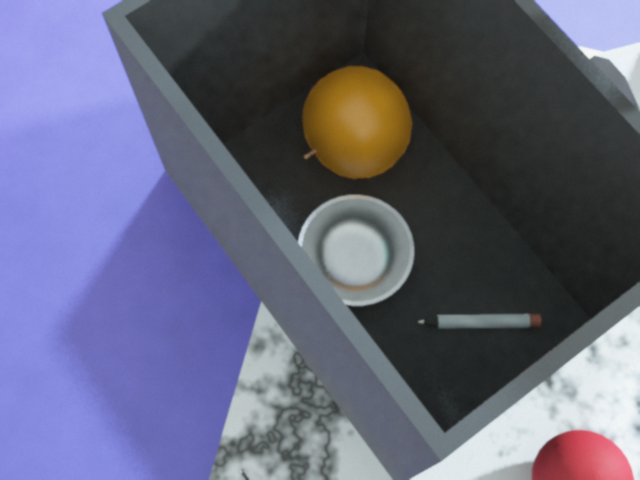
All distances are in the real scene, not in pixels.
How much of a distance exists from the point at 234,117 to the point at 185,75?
0.328 ft

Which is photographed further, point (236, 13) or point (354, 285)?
point (354, 285)

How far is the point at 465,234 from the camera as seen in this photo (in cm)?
67.1

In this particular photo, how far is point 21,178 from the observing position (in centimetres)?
68.6

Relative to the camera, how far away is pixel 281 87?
0.678 meters

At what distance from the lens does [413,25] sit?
61.3 cm

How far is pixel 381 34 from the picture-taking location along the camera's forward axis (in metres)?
0.669

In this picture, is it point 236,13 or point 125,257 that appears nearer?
point 236,13

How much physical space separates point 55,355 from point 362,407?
0.250 metres

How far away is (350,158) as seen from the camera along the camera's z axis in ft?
2.056

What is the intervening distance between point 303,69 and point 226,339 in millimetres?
217

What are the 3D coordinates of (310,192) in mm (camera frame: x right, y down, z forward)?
(-7, -37, 681)

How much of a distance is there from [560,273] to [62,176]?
0.393 metres

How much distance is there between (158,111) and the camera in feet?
1.706

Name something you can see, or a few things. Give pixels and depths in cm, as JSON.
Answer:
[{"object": "pen", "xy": [485, 321], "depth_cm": 63.9}]

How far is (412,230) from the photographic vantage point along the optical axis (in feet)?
2.205

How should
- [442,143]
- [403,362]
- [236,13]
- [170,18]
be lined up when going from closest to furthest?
1. [170,18]
2. [236,13]
3. [403,362]
4. [442,143]

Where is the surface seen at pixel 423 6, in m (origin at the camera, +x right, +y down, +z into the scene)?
(0.069, -0.157, 0.583)
